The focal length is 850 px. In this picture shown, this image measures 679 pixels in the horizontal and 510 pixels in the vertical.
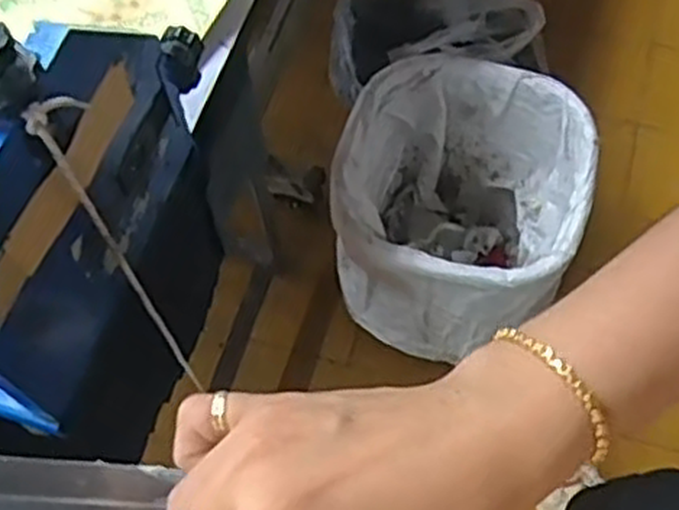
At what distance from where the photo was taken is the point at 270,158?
4.571 feet

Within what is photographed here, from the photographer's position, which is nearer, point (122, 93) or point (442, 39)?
point (122, 93)

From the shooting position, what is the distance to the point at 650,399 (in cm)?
27.1

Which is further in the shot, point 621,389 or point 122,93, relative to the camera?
point 122,93

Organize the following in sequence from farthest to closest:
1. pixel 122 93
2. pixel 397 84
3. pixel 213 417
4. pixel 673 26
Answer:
pixel 673 26 → pixel 397 84 → pixel 122 93 → pixel 213 417

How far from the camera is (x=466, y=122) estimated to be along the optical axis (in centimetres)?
127.3

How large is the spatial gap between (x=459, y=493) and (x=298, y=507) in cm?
4.7

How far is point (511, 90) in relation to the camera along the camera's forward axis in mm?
1204

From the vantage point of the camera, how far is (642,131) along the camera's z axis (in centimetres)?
151.3

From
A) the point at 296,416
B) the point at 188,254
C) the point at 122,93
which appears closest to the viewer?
the point at 296,416

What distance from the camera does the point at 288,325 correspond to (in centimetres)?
139.2

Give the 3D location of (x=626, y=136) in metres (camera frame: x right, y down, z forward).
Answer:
(0.518, -0.213, 1.532)

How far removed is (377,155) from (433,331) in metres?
0.272

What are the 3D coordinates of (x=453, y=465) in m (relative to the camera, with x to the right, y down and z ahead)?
(0.033, 0.062, 0.249)

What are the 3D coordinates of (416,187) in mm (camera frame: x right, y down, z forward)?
(125, -110, 1390)

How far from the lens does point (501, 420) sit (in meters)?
0.260

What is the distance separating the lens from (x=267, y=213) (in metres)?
1.408

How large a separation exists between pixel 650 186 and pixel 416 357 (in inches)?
19.02

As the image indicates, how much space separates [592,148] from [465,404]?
0.928 metres

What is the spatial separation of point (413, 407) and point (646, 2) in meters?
1.686

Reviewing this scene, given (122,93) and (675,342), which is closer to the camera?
(675,342)

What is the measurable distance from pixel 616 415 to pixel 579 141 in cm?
93.2

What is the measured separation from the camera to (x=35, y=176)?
442 millimetres
